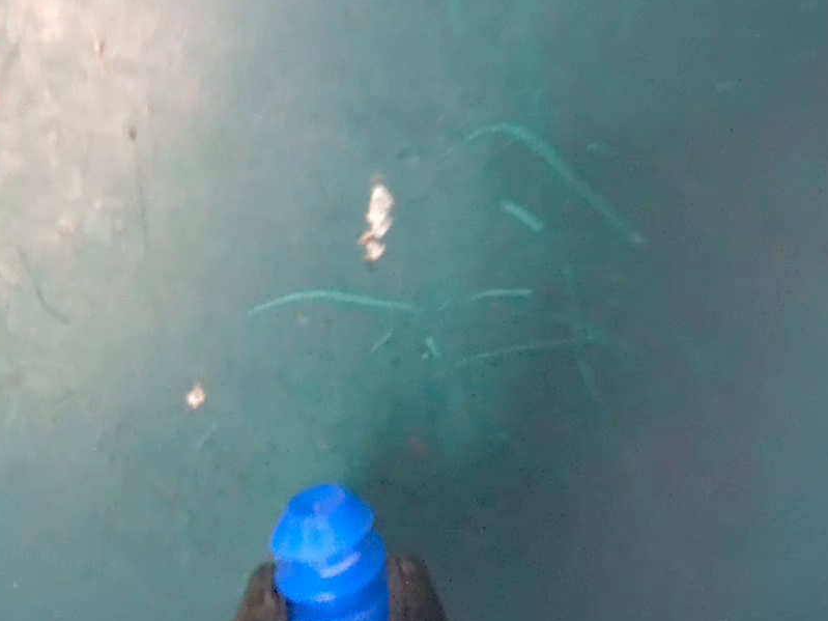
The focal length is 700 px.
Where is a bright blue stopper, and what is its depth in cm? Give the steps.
Pixel: (331, 600)
Endpoints: (288, 609), (388, 596)
Size in pixels = sqrt((388 - 288)**2 + (609 - 596)**2) = 101 px
Actual size ~ 1.2 cm
Depth = focal length * actual size / size in pixels = 700 * 1.2 / 101 = 8.3 cm
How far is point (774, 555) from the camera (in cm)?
13.4
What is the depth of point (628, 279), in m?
0.13
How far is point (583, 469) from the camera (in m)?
0.13
